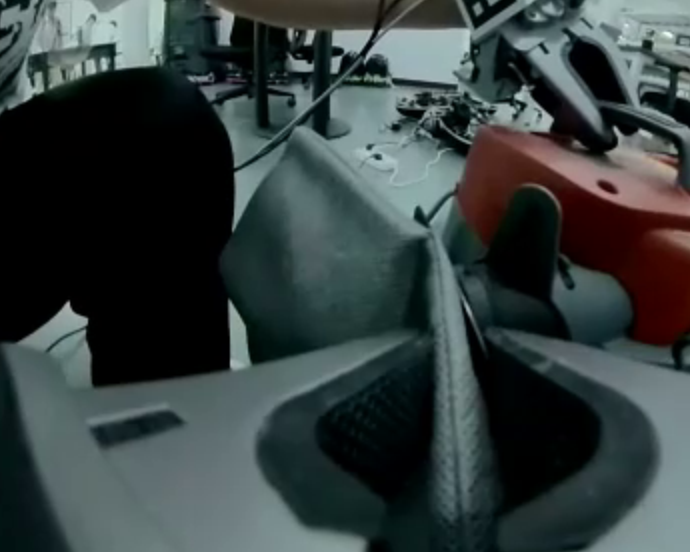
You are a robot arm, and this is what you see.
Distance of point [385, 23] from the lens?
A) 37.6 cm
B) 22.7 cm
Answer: B)
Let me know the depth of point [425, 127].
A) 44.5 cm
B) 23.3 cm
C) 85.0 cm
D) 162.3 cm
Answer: D)
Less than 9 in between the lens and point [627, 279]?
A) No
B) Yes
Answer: B)
